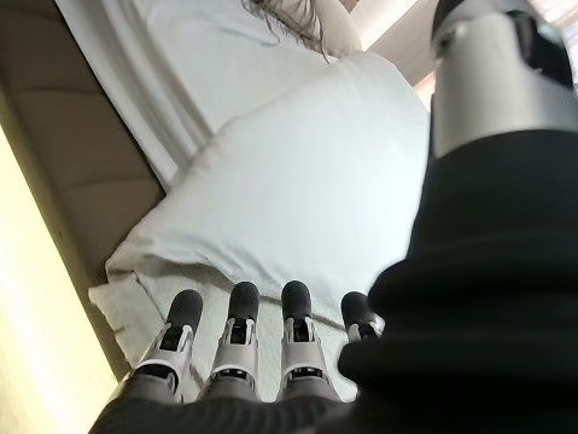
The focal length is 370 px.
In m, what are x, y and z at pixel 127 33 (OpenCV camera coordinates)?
(-0.292, -0.332, 0.651)

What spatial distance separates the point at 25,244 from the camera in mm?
548

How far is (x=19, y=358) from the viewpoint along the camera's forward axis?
1.759ft

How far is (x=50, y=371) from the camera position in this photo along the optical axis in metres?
0.539

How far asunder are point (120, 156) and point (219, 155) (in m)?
0.195

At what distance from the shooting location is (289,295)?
0.517ft

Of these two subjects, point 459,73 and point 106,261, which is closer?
point 459,73

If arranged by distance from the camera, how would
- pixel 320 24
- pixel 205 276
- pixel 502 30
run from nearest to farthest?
pixel 502 30, pixel 205 276, pixel 320 24

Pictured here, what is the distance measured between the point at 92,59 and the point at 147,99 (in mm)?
152

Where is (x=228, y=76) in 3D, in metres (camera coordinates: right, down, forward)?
(-0.123, -0.286, 0.746)

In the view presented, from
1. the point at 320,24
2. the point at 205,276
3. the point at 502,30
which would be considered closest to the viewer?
the point at 502,30

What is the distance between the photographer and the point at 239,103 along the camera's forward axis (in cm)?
71.2

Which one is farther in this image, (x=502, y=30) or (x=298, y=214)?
(x=298, y=214)

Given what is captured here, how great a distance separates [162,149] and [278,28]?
2.755ft

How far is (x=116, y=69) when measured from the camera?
2.178 ft

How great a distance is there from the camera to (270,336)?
1.574ft

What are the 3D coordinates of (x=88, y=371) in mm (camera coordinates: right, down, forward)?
(-276, 213, 505)

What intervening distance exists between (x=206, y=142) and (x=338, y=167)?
231 mm

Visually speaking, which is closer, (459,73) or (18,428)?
(459,73)

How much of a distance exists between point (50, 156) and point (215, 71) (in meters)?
0.340

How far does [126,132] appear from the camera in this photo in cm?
65.4

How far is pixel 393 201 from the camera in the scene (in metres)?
0.691

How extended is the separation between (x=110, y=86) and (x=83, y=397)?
51.5 centimetres
